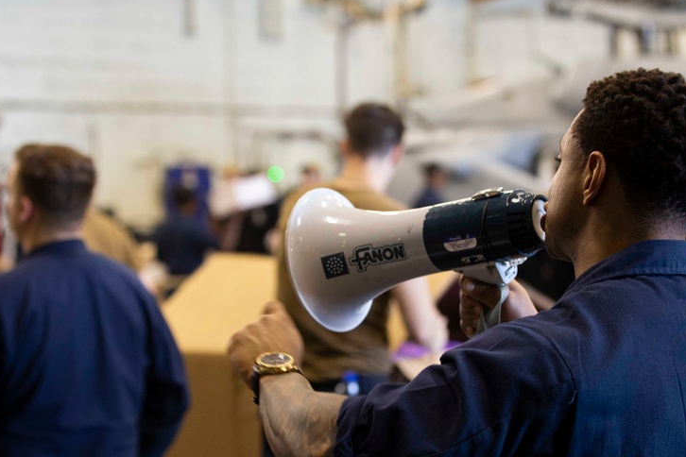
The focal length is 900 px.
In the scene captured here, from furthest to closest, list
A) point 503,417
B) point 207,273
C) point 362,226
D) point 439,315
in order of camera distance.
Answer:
point 207,273, point 439,315, point 362,226, point 503,417

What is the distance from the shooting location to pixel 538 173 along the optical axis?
310 inches

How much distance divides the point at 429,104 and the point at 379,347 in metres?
7.09

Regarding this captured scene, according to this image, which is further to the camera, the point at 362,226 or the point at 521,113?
the point at 521,113

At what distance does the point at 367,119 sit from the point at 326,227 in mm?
1367

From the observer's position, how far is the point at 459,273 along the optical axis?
1.34m

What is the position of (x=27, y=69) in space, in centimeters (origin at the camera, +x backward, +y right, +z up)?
(-1181, -414, 209)

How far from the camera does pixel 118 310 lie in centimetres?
231

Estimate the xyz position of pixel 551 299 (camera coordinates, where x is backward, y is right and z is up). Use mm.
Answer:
(-2471, 570, -195)

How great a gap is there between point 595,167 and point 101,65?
12.1 m

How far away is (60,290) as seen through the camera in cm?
222

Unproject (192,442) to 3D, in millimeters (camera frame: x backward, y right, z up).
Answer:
(-3233, -546, -775)

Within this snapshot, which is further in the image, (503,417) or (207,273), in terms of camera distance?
(207,273)

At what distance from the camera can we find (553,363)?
0.98m

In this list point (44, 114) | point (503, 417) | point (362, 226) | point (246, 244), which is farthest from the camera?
point (44, 114)

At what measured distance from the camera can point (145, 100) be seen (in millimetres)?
12808

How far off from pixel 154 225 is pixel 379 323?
10.6 metres

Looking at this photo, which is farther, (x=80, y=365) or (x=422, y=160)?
(x=422, y=160)

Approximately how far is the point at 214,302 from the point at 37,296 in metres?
1.39

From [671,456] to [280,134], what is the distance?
13.3m

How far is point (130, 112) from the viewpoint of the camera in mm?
12682

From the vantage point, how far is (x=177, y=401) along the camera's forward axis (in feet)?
8.05

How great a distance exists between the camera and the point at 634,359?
102 cm
